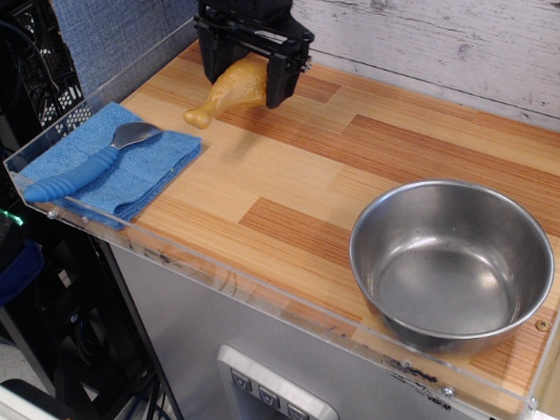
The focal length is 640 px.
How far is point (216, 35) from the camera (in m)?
0.486
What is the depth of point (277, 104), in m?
0.495
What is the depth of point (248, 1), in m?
0.453
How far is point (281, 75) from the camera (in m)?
0.473
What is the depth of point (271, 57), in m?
0.468
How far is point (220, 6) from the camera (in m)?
0.473
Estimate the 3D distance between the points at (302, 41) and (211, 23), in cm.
7.8
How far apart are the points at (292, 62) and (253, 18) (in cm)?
4.2
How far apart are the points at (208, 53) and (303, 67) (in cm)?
8.0
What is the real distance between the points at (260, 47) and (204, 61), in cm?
5.3
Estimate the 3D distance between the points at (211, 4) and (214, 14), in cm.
1.1
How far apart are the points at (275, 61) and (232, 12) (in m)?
0.047
